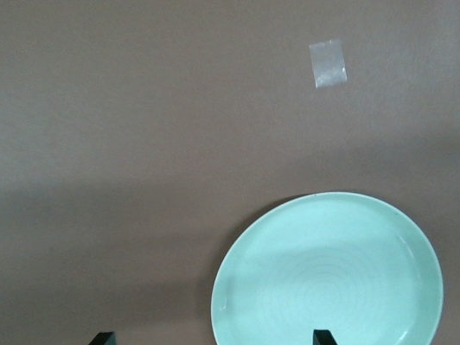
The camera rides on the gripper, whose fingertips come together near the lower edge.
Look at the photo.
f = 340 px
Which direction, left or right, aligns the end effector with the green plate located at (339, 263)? right
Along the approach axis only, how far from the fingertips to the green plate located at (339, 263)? 110 mm
